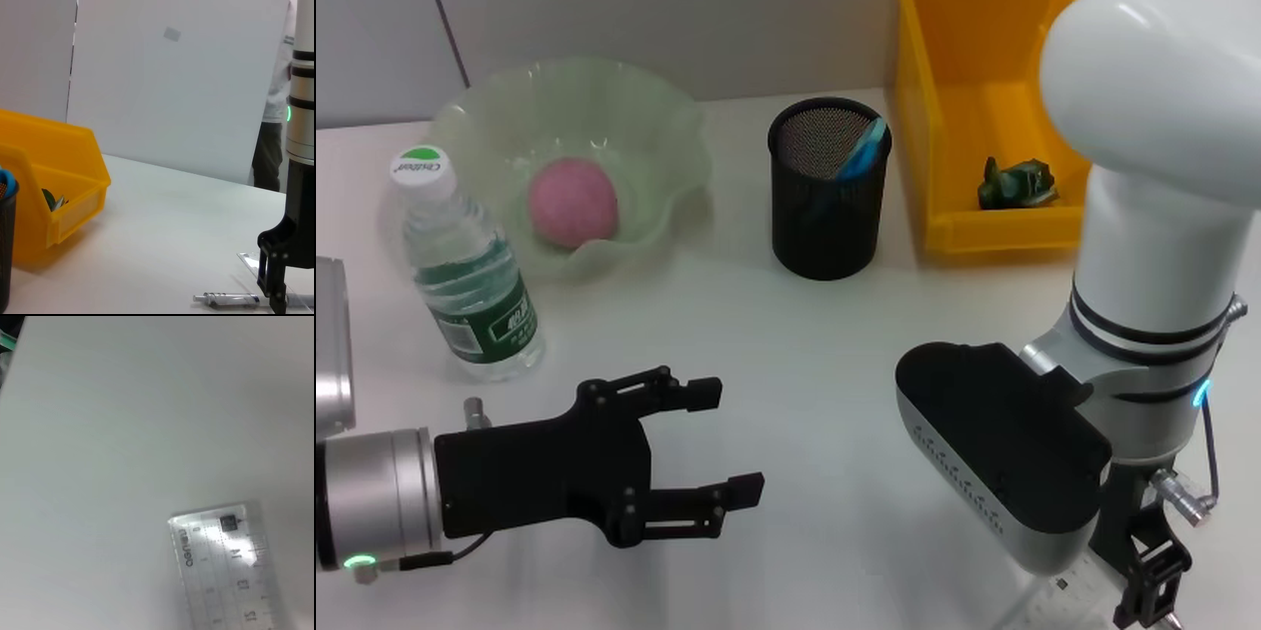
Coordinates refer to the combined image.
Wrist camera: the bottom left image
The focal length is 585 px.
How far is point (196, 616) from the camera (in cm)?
19.9
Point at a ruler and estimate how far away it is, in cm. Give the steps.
Position in the image: (237, 591)
Endpoints: (190, 605), (277, 587)
Size in the image = √((277 − 190)² + (605 − 587)²) = 89 px
Real size ≈ 2.9 cm
Distance = focal length × real size / size in the image = 585 × 2.9 / 89 = 19.1 cm
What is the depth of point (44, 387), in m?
0.207
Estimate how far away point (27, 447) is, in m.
0.209
